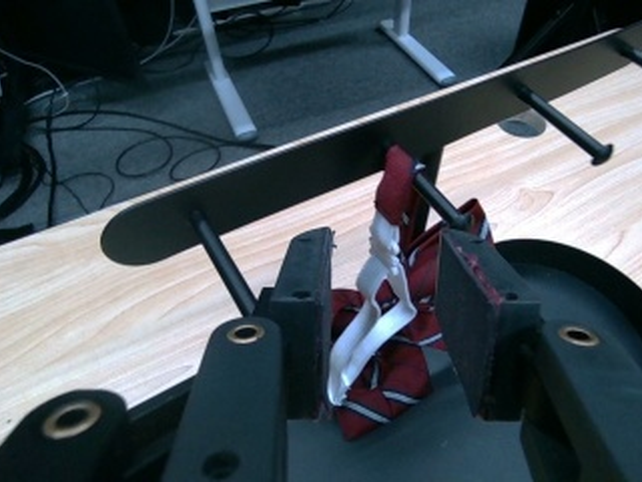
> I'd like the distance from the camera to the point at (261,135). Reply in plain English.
The point at (261,135) is at a depth of 142.7 cm.
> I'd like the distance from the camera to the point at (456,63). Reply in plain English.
The point at (456,63) is at a depth of 166.4 cm.
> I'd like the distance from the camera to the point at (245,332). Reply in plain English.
The point at (245,332) is at a depth of 7.2 cm.
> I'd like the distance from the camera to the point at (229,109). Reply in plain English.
The point at (229,109) is at a depth of 144.0 cm.
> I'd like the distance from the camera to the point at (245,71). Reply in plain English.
The point at (245,71) is at a depth of 165.7 cm.
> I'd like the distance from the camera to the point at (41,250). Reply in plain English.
The point at (41,250) is at a depth of 36.7 cm.
